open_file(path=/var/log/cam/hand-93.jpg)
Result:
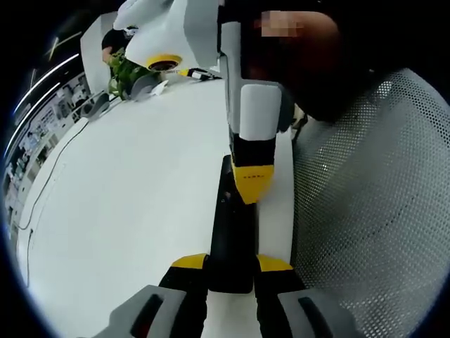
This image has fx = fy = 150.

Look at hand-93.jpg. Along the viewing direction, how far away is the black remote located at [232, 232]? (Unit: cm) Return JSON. {"answer_cm": 12.4}
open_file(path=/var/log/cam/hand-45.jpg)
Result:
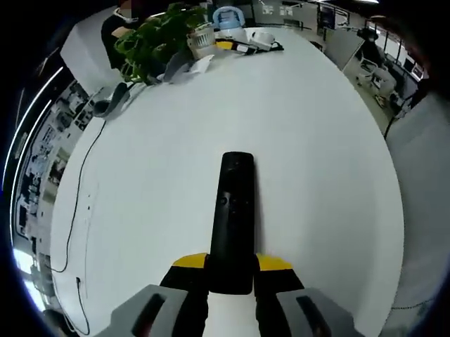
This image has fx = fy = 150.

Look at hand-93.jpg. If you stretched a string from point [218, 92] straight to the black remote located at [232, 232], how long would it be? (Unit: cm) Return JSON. {"answer_cm": 37.7}
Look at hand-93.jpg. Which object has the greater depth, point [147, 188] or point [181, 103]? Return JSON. {"answer": "point [181, 103]"}
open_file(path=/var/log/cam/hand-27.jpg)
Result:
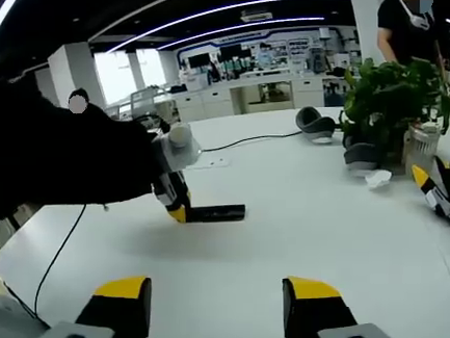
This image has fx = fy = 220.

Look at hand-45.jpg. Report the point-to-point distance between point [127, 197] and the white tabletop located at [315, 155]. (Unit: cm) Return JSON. {"answer_cm": 29.5}
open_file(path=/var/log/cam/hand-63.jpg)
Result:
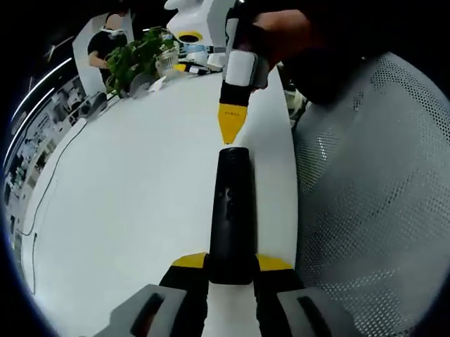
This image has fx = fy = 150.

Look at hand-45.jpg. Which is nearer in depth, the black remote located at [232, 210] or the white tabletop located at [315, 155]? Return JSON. {"answer": "black remote"}
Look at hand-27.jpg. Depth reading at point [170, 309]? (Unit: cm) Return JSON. {"answer_cm": 26.4}
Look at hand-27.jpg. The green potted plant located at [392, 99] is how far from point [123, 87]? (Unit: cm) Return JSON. {"answer_cm": 484.4}
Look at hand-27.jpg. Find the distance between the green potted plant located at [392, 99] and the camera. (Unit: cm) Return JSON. {"answer_cm": 38.6}
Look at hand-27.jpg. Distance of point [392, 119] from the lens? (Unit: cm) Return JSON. {"answer_cm": 40.5}
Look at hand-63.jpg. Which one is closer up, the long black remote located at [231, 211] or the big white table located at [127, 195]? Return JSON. {"answer": "long black remote"}
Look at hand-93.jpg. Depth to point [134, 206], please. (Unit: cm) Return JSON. {"answer_cm": 15.3}
